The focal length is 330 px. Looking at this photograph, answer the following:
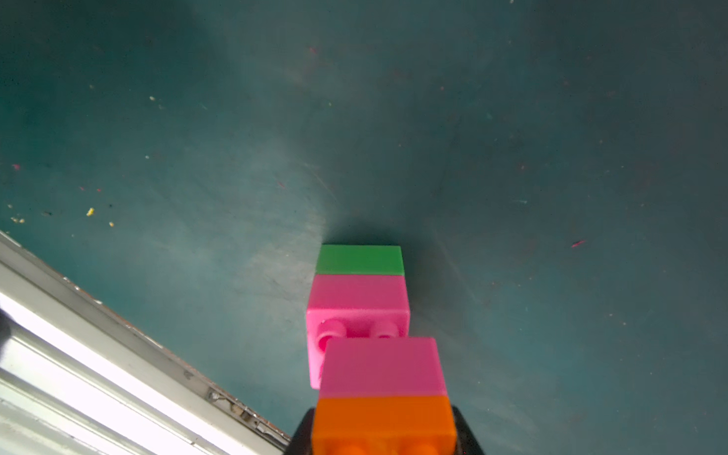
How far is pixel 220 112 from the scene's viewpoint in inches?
4.55

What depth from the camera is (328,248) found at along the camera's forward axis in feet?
0.429

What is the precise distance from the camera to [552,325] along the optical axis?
15.5cm

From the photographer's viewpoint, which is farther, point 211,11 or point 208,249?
point 208,249

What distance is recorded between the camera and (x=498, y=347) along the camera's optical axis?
15.9 cm

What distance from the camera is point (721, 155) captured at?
128 millimetres

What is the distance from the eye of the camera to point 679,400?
0.584ft

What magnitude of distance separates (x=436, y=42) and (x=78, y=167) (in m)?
0.129

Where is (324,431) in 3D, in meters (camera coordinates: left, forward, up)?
(0.008, 0.067, -0.039)

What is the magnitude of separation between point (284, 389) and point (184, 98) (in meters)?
0.130

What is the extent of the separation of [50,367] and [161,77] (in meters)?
0.141

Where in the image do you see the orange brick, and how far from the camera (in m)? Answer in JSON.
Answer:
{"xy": [382, 421], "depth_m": 0.068}

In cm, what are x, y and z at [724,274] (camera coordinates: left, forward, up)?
(-16.3, 14.8, -2.0)

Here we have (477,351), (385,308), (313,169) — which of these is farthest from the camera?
(477,351)

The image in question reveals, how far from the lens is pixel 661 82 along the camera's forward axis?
0.383 feet

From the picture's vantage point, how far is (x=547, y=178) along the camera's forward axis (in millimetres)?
127

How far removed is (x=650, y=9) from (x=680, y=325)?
0.136 meters
